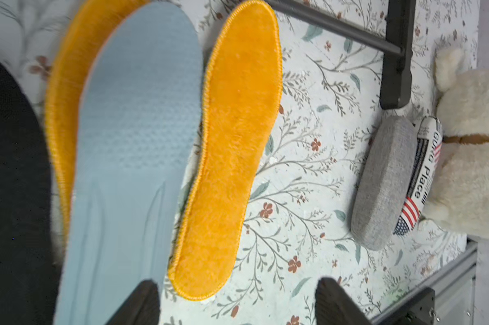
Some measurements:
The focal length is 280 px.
What horizontal-and-vertical displacement aligns the gripper with the light blue-grey insole located at <141, 95>?

7 centimetres left and 3 centimetres up.

Gripper pointing at the yellow insole located at <243, 81> with under 3.9 centimetres of offset from its axis?

Yes.

The light blue-grey insole located at <141, 95>: how far in front of the fingers, along the direction the hand points?

12 centimetres.

